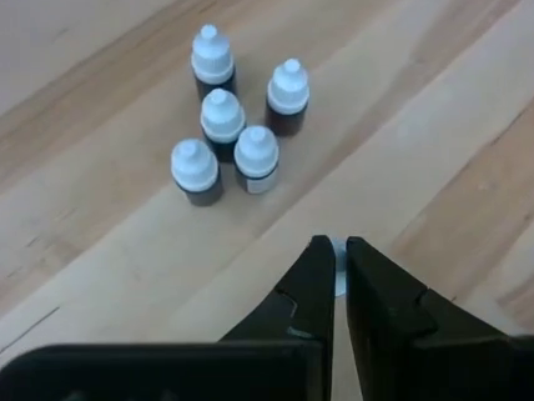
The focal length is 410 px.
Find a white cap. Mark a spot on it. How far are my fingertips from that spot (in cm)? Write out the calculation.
Where the fingertips would meet: pixel (345, 261), depth ≈ 10.9 cm
White cap: pixel (211, 60), depth ≈ 16.4 cm
Forward = object depth - fingertip depth = 16.4 - 10.9 = 5.5 cm
Right of the fingertips ≈ -4.9 cm
Down from the fingertips ≈ -7.1 cm
Total distance = sqrt(forward^2 + right^2 + down^2) = sqrt(5.5^2 + (-4.9)^2 + (-7.1)^2) = 10.2 cm
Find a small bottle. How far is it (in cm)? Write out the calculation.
Pixel: (288, 85)
Edge pixels: (267, 96), (308, 98)
Size in the image = sqrt((308 - 267)^2 + (98 - 96)^2) = 41 px
True size ≈ 1.7 cm
Depth = focal length * true size / size in the image = 410 * 1.7 / 41 = 17.0 cm
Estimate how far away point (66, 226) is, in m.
0.175
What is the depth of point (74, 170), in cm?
18.2
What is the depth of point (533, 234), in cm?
20.1
